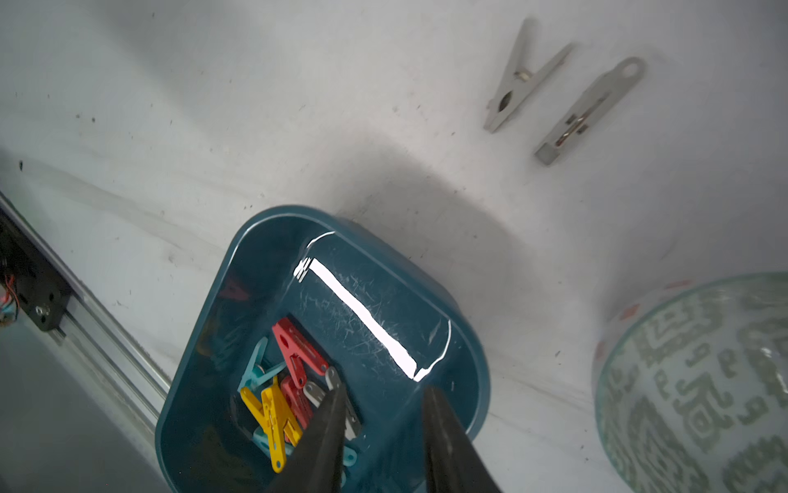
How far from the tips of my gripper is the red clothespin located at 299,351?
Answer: 148mm.
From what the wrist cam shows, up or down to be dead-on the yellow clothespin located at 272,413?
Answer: Down.
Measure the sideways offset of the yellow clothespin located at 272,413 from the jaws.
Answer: 93mm to the left.
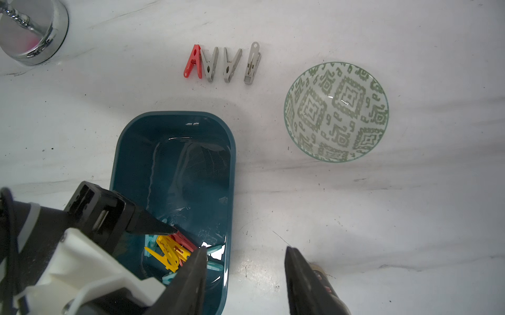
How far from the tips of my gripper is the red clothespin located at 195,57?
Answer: 311mm.
